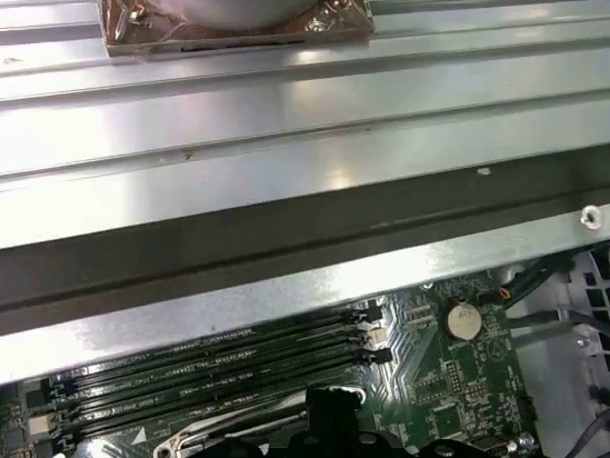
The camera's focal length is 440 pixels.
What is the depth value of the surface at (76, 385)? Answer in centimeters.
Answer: 18.9 cm.
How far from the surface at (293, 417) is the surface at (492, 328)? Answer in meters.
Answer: 0.120 m.
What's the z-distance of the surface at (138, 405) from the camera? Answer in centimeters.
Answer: 19.6 cm.
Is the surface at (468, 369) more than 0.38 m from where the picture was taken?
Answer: No.
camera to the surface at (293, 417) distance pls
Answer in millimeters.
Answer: 207 mm.
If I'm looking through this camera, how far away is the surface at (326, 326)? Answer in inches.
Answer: 8.6 in.
